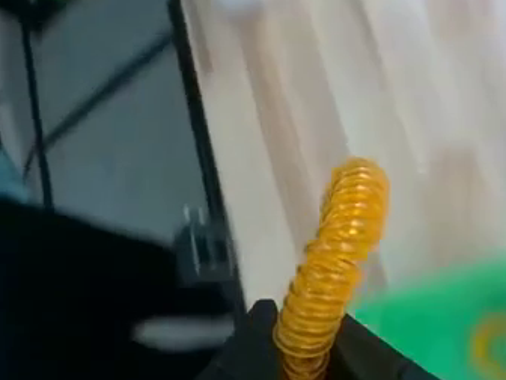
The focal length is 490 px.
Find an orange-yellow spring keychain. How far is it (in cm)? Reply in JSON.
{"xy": [357, 195], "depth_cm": 10.4}
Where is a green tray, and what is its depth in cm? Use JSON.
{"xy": [428, 318], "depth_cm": 35.2}
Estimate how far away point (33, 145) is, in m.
2.38
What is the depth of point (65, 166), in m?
2.22
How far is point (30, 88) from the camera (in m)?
2.42
